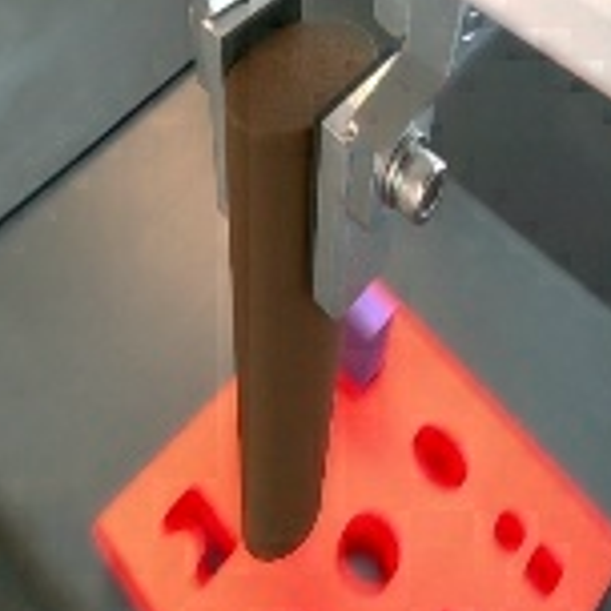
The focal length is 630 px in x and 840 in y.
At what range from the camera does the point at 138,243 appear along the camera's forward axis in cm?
52.4

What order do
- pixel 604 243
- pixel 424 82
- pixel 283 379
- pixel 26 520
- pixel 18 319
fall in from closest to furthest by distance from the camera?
pixel 424 82, pixel 283 379, pixel 26 520, pixel 18 319, pixel 604 243

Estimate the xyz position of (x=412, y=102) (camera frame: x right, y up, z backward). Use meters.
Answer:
(0.018, 0.026, -0.110)

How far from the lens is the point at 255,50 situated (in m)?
0.133

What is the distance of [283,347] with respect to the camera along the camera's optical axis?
15.4cm

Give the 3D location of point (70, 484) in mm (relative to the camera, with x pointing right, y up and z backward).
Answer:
(-164, -94, -425)

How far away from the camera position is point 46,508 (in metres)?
0.416

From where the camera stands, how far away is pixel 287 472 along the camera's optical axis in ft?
0.612

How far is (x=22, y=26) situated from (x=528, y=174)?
0.438 metres

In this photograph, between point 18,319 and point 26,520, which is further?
point 18,319

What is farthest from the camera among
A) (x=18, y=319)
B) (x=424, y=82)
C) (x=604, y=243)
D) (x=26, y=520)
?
(x=604, y=243)

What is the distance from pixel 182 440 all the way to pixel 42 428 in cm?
12.3

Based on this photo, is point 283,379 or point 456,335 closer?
point 283,379

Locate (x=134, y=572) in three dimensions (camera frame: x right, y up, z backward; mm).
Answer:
(-99, -117, -353)

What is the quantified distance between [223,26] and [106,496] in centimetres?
34.8

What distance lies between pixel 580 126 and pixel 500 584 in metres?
0.276

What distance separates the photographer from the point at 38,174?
536 millimetres

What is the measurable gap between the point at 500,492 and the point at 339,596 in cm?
11.6

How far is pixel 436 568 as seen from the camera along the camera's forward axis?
1.213 feet

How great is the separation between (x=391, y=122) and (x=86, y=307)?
16.69 inches

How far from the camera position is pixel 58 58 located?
0.548 meters

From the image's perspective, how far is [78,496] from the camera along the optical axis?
1.383 ft

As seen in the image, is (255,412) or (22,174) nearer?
(255,412)
